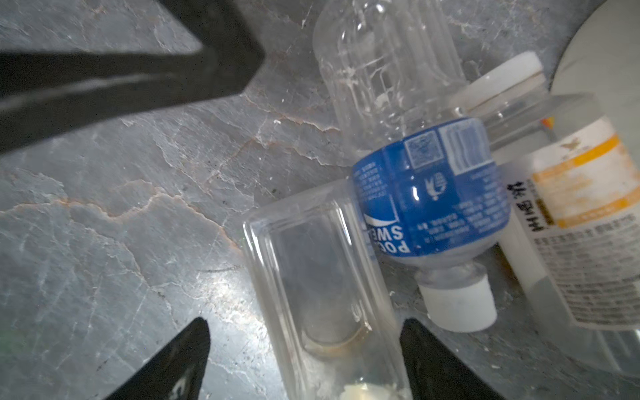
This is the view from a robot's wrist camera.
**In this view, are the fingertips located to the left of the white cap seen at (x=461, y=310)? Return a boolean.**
True

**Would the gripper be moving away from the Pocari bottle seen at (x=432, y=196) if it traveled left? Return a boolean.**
True

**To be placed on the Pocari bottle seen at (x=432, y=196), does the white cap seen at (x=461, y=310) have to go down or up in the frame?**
Up

